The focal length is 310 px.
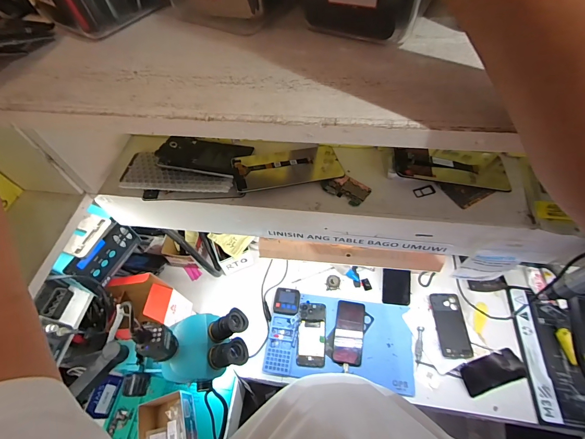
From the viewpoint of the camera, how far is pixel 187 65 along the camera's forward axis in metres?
0.256

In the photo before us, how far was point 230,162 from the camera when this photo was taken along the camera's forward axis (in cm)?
47.2

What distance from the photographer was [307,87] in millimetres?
229

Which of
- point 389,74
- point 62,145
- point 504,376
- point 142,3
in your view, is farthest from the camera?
point 504,376

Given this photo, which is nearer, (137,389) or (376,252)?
(376,252)

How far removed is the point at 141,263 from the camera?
0.956m

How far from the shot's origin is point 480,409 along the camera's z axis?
737 mm

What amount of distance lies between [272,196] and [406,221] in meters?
0.196

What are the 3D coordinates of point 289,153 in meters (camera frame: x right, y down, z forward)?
(-0.005, -0.115, 0.536)

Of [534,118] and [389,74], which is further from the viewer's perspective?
[389,74]

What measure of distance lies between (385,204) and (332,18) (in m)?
0.253

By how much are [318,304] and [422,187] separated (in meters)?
0.535

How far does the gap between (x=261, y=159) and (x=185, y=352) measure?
15.58 inches

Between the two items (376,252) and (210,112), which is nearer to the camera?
(210,112)

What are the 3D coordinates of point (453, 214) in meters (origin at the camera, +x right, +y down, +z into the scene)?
(0.220, -0.007, 0.419)

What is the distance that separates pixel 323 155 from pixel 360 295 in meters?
0.539

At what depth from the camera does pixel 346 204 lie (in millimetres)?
440

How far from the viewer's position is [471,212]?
1.399ft

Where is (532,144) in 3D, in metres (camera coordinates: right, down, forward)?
(0.128, -0.040, 0.164)

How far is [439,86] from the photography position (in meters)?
0.217

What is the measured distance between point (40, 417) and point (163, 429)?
0.697m

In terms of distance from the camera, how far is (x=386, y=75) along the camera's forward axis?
230 mm

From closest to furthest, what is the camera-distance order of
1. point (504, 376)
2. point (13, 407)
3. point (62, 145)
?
point (13, 407), point (62, 145), point (504, 376)
